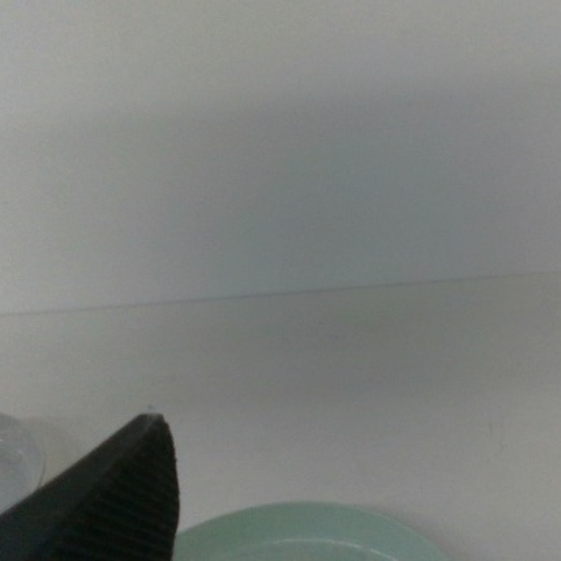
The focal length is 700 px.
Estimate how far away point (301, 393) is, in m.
0.504
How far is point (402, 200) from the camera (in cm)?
63.0
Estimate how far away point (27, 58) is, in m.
0.588
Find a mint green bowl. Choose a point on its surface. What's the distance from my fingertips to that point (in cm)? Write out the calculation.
Where the fingertips would meet: pixel (385, 474), depth ≈ 11.9 cm
Mint green bowl: pixel (292, 530), depth ≈ 35.8 cm
Ahead = object depth − fingertip depth = 35.8 − 11.9 = 23.9 cm
Right of the fingertips ≈ -3.2 cm
Down from the fingertips ≈ 9.3 cm
Total distance = √(ahead² + right² + down²) = √(23.9² + (-3.2)² + 9.3²) = 25.8 cm
